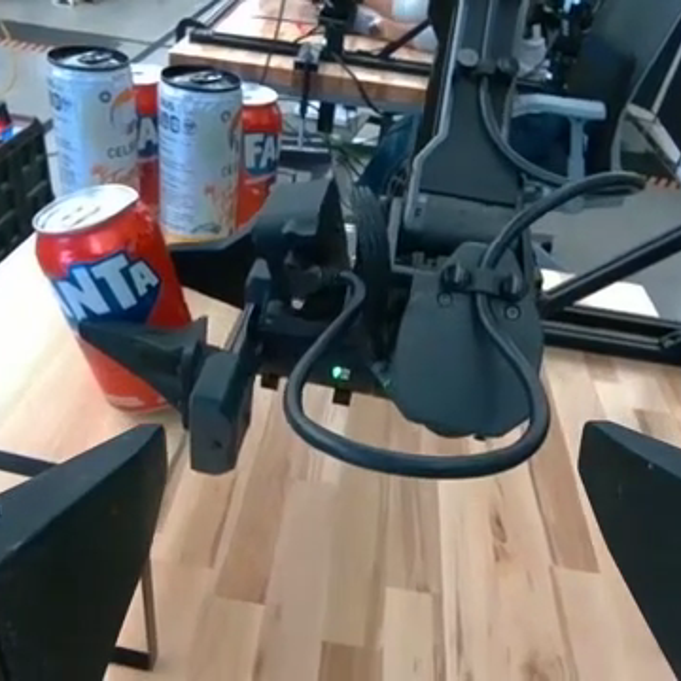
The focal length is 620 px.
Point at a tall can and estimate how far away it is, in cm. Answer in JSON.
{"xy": [89, 86], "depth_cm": 40.2}
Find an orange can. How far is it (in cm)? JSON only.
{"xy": [258, 114], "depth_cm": 48.5}
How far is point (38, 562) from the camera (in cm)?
6.7
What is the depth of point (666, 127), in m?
4.245
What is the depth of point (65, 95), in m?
0.405
